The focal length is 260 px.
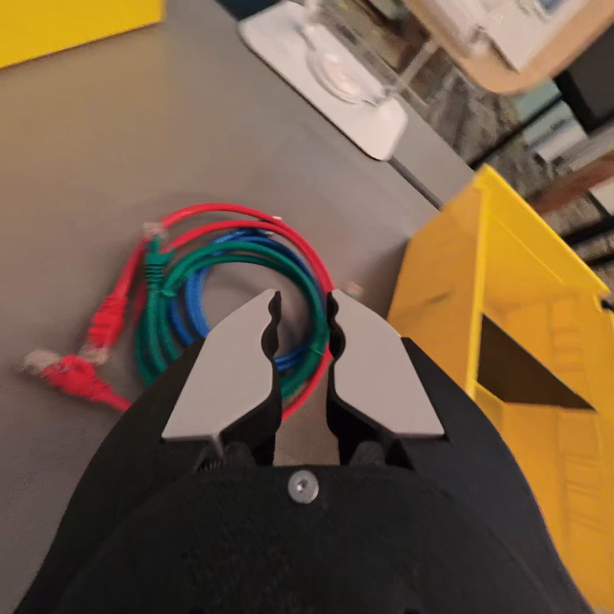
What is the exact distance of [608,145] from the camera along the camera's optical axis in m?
2.836

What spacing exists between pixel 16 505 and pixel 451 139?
2957 mm

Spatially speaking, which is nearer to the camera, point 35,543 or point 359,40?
point 35,543

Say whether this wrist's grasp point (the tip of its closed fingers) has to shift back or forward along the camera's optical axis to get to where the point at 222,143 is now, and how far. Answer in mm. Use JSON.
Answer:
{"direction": "forward", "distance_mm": 94}

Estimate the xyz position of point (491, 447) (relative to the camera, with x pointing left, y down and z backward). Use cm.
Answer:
(-4.3, 3.3, -6.1)

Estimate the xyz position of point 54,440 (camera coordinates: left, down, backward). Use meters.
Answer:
(0.132, 0.069, -0.134)

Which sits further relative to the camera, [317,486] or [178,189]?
[178,189]

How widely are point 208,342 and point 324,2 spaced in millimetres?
2950

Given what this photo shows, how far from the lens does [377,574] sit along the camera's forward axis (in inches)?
1.57

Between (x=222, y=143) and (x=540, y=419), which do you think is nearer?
(x=222, y=143)

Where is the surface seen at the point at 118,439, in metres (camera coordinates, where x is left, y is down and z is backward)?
(0.046, 0.032, -0.062)

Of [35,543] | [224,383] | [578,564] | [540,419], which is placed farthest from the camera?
[540,419]

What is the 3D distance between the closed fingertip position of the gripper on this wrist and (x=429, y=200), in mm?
329

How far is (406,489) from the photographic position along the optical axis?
0.163ft

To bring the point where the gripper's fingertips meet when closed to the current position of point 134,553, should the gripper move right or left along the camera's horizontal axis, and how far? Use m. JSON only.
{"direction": "left", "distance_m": 0.027}

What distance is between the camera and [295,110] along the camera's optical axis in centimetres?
30.0

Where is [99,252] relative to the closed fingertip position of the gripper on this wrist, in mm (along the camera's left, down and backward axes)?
(134, -29, -24)

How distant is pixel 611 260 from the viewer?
5.762 feet

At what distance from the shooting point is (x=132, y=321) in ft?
0.542

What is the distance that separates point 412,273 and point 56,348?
0.930 ft

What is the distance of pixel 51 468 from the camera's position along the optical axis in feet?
0.429

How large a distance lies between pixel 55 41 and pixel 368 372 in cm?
31.1

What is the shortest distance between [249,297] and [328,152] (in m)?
0.212

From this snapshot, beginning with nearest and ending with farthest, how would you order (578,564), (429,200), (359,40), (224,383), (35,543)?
(224,383)
(35,543)
(578,564)
(429,200)
(359,40)

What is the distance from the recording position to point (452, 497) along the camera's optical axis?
0.160 feet

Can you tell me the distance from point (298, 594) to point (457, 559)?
0.026m

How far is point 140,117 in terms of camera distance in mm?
210
